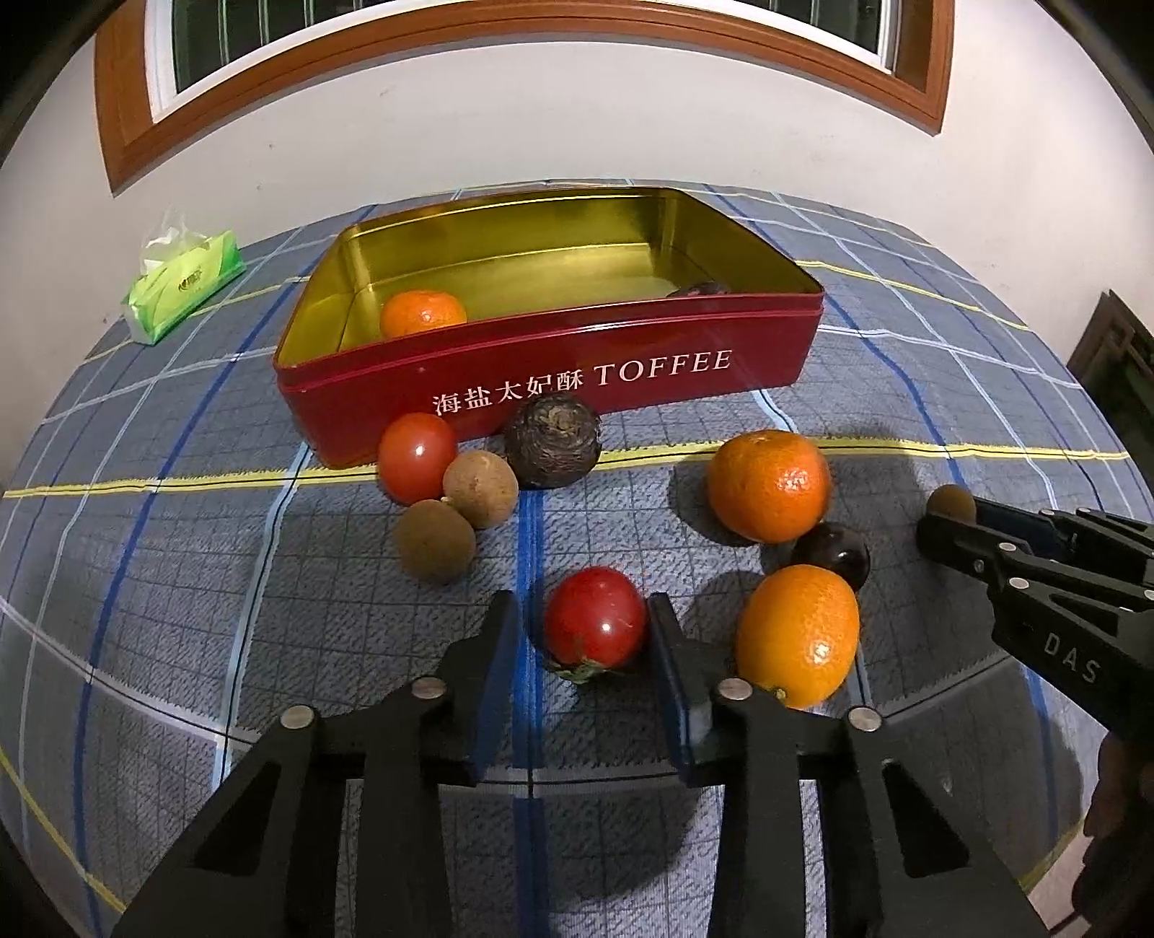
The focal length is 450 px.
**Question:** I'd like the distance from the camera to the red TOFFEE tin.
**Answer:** 159mm

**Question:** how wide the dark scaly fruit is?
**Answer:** 33mm

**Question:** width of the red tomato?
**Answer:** 27mm

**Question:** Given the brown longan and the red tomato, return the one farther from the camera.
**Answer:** the brown longan

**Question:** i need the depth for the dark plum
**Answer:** 120mm

